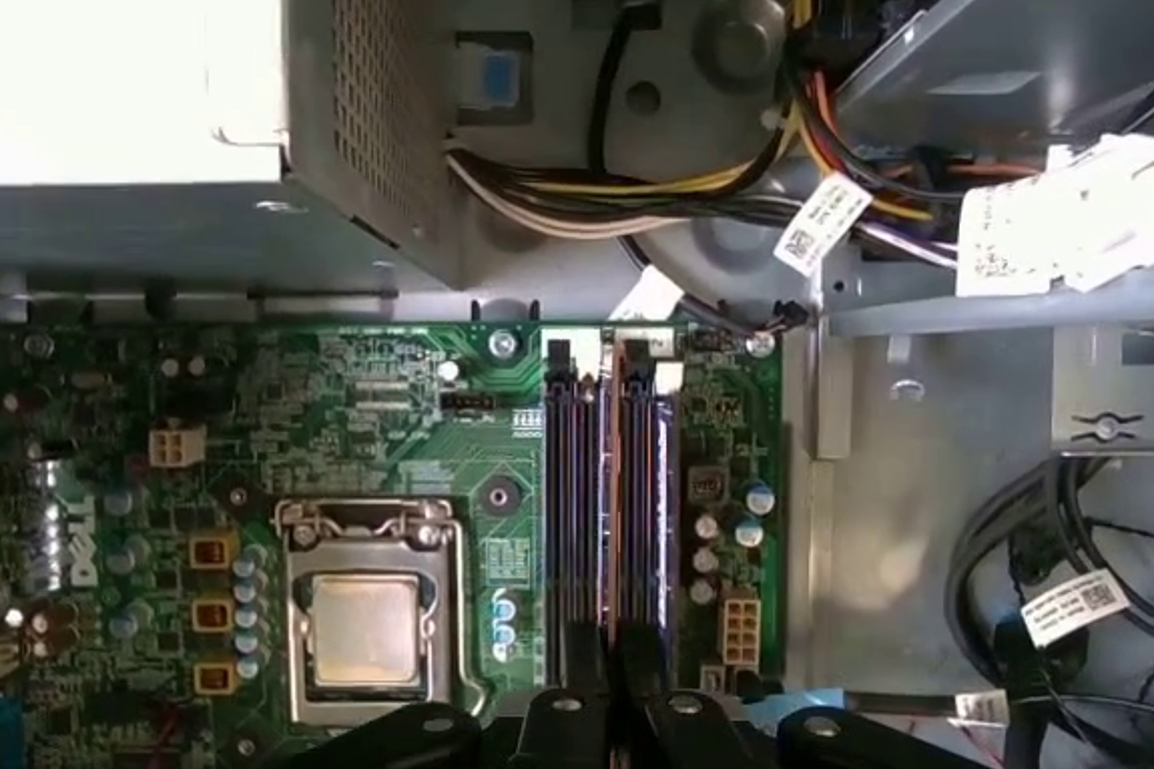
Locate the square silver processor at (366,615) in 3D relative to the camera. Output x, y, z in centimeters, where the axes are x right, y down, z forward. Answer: (-5.1, 5.9, 22.5)
